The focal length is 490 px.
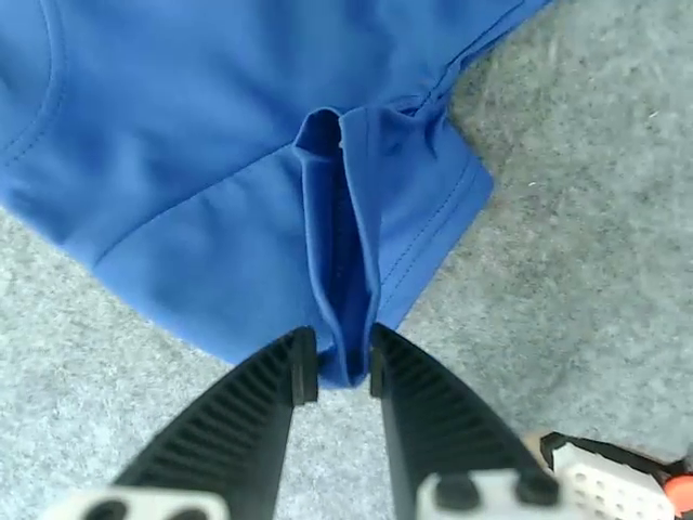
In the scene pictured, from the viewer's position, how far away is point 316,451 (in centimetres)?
25.3

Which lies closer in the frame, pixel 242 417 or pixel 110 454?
pixel 242 417

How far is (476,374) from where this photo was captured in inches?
9.30

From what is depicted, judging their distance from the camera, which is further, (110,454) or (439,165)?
(110,454)

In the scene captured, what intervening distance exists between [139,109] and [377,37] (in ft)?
0.327

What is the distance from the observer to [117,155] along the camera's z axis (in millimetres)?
202

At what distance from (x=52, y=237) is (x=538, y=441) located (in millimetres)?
245

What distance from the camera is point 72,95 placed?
20.0 cm

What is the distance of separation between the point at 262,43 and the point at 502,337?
165mm

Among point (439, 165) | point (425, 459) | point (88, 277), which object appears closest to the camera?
point (425, 459)

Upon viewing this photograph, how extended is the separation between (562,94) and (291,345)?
151 mm

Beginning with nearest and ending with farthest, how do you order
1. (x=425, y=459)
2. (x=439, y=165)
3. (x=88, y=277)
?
(x=425, y=459) → (x=439, y=165) → (x=88, y=277)

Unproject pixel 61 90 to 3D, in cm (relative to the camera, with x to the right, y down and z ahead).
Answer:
(-11.5, -6.9, 19.9)

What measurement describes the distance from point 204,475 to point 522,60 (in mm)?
184

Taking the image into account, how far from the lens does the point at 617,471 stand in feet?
0.766

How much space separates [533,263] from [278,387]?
5.90 inches

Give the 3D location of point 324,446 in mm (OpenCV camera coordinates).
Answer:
(-10, 96, 252)

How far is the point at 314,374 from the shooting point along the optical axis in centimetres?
12.5

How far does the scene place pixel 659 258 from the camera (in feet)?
0.699

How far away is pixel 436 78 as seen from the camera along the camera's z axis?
194mm

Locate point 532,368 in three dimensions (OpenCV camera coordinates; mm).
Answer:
(89, 51, 233)

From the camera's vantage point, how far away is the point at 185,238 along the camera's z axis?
21.1 centimetres

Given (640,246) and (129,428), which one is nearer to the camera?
(640,246)
